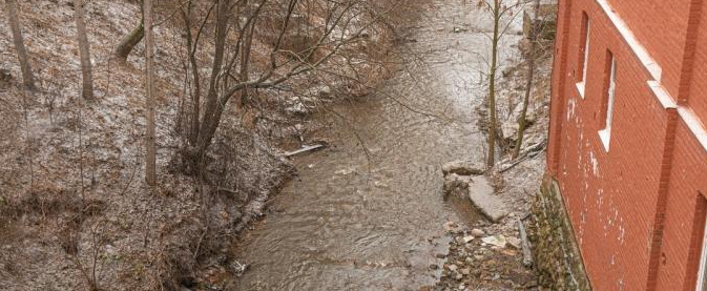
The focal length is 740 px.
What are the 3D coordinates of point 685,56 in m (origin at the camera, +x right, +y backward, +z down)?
(3.24, -7.18, -0.87)

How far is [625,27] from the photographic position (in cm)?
946

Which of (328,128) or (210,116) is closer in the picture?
(210,116)

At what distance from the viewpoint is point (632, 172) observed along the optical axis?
8640 millimetres

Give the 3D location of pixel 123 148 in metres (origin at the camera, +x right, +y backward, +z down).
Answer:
(-4.58, -14.87, 0.06)

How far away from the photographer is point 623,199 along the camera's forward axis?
29.9 ft

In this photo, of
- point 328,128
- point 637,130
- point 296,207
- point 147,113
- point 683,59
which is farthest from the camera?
point 328,128

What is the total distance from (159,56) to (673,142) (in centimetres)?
1550

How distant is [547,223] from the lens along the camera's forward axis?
1398 centimetres

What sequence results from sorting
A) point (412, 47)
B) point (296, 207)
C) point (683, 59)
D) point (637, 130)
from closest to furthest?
point (683, 59), point (637, 130), point (296, 207), point (412, 47)

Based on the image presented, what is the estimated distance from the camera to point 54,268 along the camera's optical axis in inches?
458

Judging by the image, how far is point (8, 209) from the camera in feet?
39.5

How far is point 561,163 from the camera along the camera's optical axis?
14089 millimetres

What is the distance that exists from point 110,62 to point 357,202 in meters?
7.07

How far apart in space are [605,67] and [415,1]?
16.2 metres

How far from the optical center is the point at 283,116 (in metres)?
20.4

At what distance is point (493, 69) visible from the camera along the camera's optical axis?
17235 mm

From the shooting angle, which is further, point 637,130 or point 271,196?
point 271,196

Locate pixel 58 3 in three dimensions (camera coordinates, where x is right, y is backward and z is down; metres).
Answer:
(-7.96, -20.21, -3.82)

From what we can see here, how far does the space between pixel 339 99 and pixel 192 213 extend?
8.07 metres

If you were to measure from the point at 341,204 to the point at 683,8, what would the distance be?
10.3 metres

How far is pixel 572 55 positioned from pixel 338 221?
5.92m
